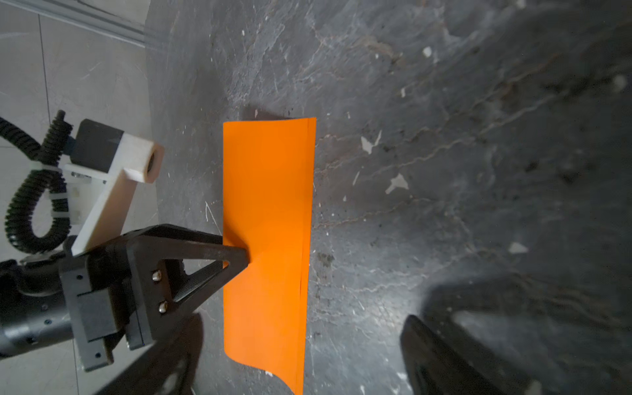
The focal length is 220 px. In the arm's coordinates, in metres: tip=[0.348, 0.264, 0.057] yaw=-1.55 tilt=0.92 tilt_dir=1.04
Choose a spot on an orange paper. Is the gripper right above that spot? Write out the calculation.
Orange paper: pixel (268, 148)
Where the gripper would land: (358, 292)
Error right in the image ≈ -0.072 m
Error up in the image ≈ 0.083 m
Image right, in the arm's axes = (cos(yaw), sin(yaw)) = (cos(-1.55), sin(-1.55)) = (0.021, -1.000)
Image up, in the arm's axes = (-sin(yaw), cos(yaw)) = (1.000, 0.021)
Move = error right · image right + error up · image up = -0.072 · (0.021, -1.000) + 0.083 · (1.000, 0.021) = (0.081, 0.074) m
Target = tip + move = (0.348, 0.264) + (0.081, 0.074) = (0.429, 0.338) m
Distance to move = √(0.081² + 0.074²) = 0.110 m
Lined up (within 0.02 m)? 0.110 ≥ 0.02, so no
